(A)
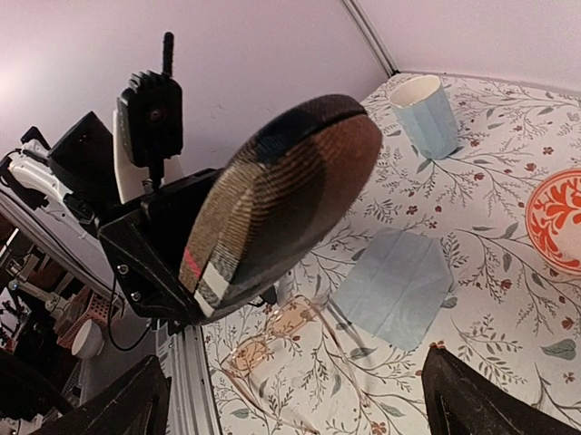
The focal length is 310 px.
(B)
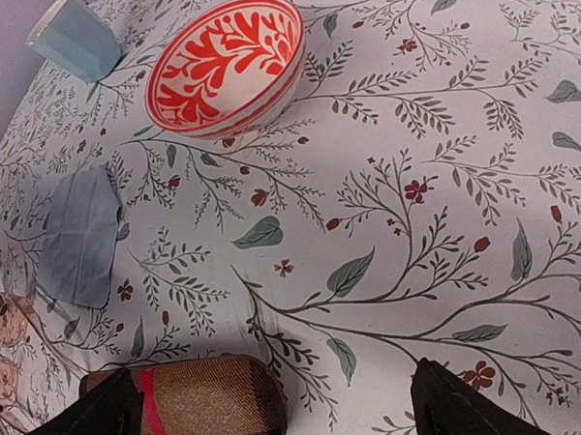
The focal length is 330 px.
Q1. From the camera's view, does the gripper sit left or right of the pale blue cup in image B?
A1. right

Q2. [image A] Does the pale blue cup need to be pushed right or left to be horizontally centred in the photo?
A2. left

